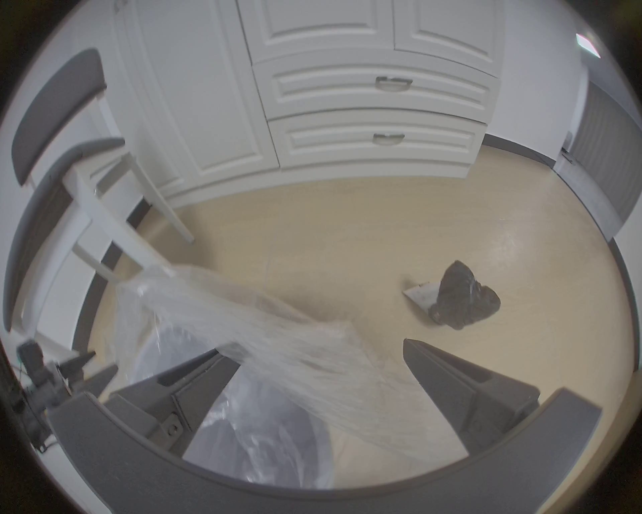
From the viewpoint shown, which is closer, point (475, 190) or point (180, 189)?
point (475, 190)

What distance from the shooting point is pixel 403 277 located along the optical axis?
15.57 inches

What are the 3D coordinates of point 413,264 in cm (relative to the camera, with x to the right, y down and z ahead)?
(23.7, 1.6, 41.0)

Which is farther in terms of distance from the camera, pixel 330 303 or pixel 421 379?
pixel 330 303

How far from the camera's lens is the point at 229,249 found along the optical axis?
1.707ft

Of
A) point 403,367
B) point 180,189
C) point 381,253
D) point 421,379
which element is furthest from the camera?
point 180,189

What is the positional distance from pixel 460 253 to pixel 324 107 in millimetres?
586

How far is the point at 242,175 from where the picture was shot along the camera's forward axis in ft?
2.095

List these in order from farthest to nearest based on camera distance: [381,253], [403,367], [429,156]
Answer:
[429,156] > [381,253] > [403,367]

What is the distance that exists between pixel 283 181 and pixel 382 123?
434mm

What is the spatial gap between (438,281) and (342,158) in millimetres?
514

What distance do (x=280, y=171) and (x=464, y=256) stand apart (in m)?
0.696

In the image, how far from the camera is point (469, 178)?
59.9 centimetres

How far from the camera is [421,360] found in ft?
0.239

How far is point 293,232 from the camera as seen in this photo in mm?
525

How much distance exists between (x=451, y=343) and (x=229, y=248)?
2.149ft

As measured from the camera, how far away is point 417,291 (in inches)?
13.52

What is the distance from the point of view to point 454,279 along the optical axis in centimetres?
22.3

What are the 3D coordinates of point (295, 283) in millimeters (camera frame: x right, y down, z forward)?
(-64, 64, 425)

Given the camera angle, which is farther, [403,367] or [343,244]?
[343,244]

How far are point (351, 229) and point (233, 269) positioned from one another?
14.37 inches

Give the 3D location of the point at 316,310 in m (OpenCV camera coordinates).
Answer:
(-0.009, 0.118, 0.379)

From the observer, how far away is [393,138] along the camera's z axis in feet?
1.641
